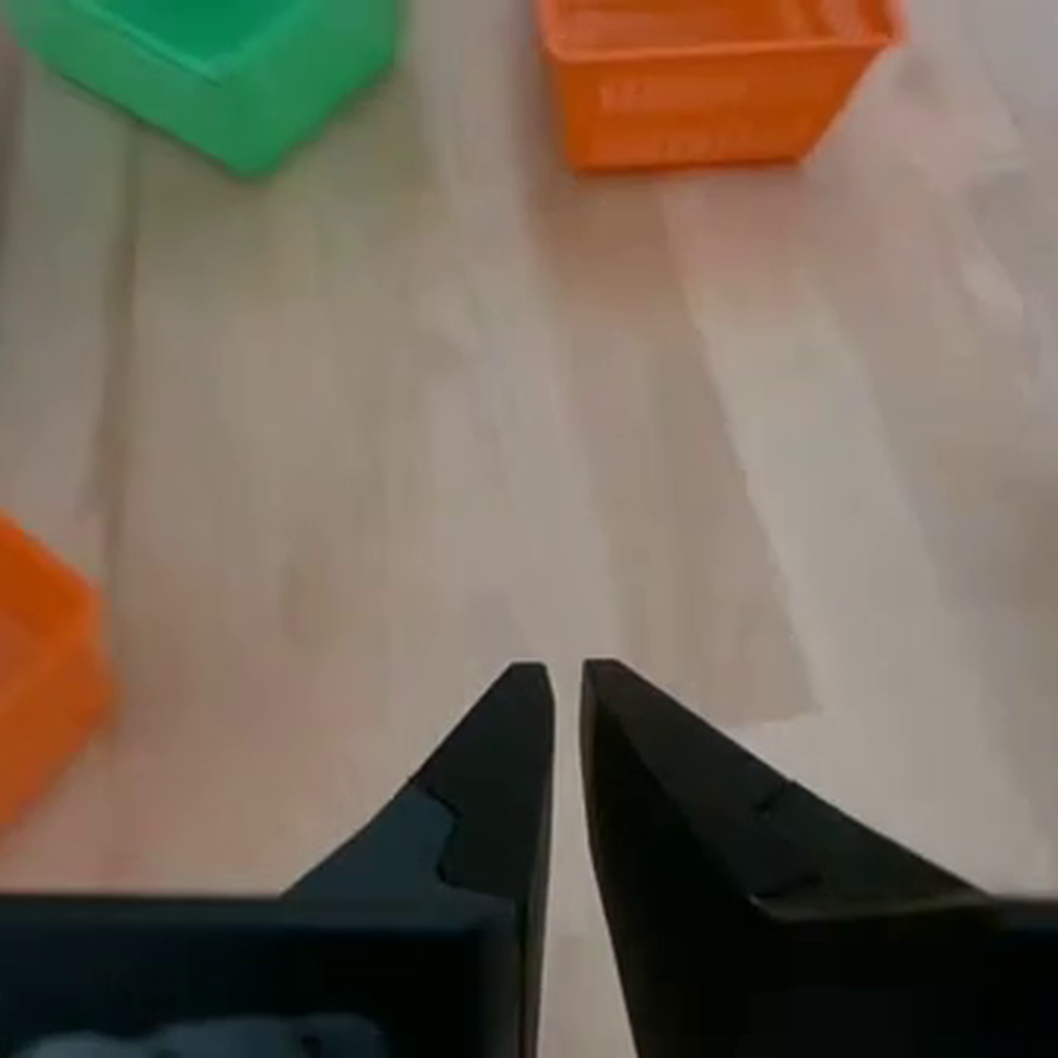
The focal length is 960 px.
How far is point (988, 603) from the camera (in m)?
0.262
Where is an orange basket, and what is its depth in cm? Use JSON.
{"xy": [703, 83], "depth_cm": 30.0}
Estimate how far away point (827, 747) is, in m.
0.244
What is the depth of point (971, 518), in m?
0.274
